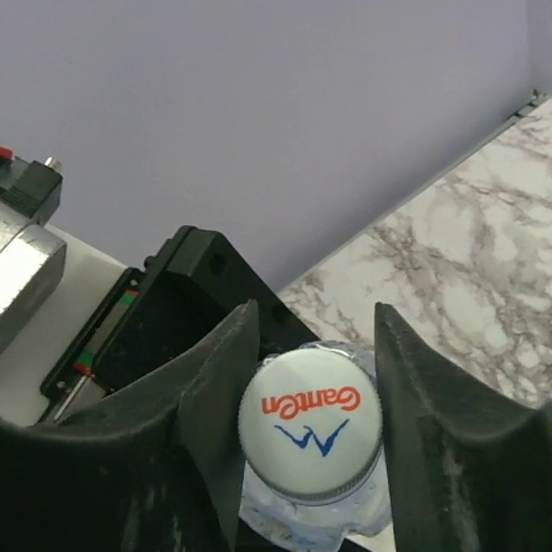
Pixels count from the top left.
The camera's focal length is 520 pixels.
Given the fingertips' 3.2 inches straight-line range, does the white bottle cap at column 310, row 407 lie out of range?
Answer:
nope
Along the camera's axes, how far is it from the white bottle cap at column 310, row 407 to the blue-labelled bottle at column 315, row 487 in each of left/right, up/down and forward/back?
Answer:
0.1 inches to the right, 0.6 inches down, 0.2 inches back
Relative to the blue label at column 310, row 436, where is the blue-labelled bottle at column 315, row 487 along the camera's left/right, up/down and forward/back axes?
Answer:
0.0 inches to the right, 0.4 inches down, 0.1 inches back
